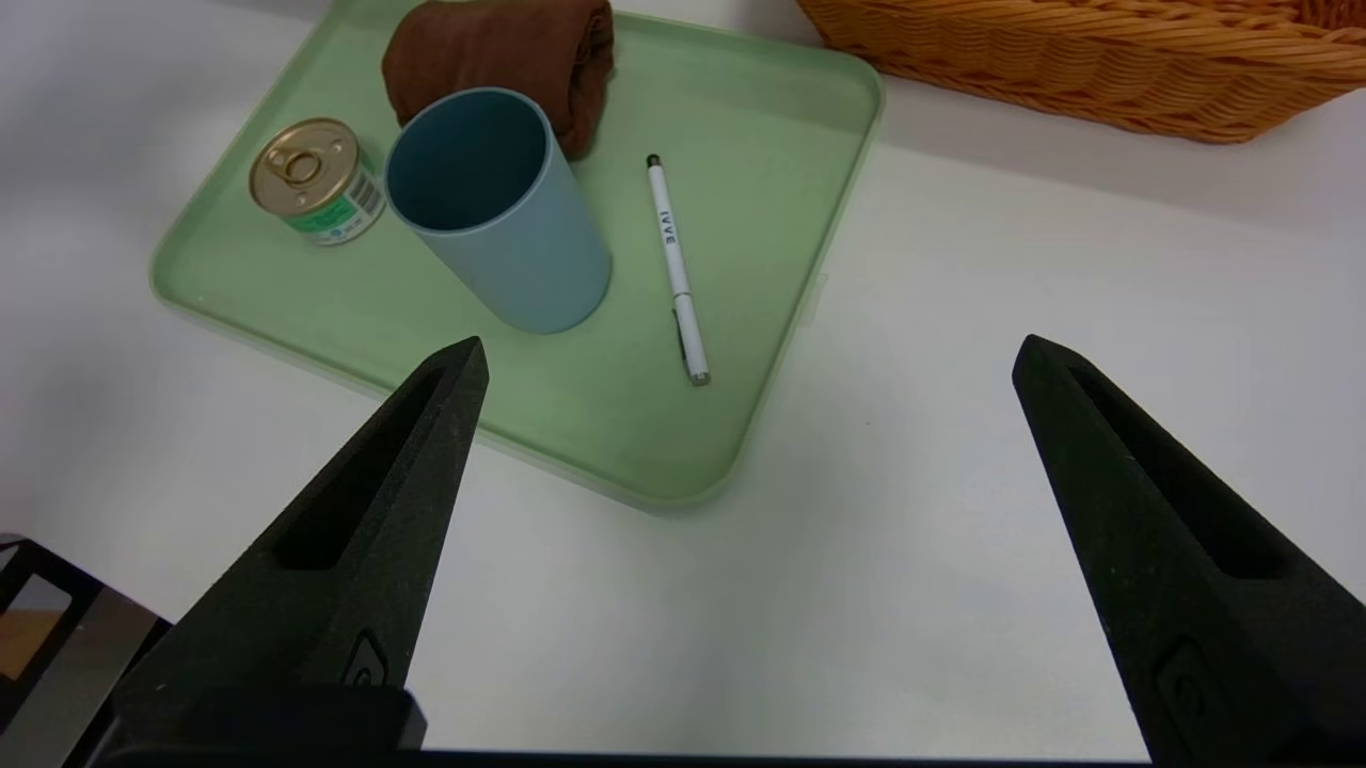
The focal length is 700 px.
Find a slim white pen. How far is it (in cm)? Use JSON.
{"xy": [689, 334], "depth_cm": 33.5}
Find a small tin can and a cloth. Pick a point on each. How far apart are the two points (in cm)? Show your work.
Small tin can: pixel (315, 188), depth ~ 37.7 cm
Cloth: pixel (528, 46), depth ~ 34.7 cm
Difference in the image plane ~ 13.9 cm
Depth difference = 37.7 - 34.7 = 3.0 cm
Straight-line distance = sqrt(difference in the image plane**2 + depth difference**2) = sqrt(13.9**2 + 3.0**2) = 14.2 cm
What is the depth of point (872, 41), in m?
0.356
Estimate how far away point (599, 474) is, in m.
0.328
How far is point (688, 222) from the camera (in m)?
0.367
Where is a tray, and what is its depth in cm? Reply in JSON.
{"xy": [751, 108], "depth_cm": 38.6}
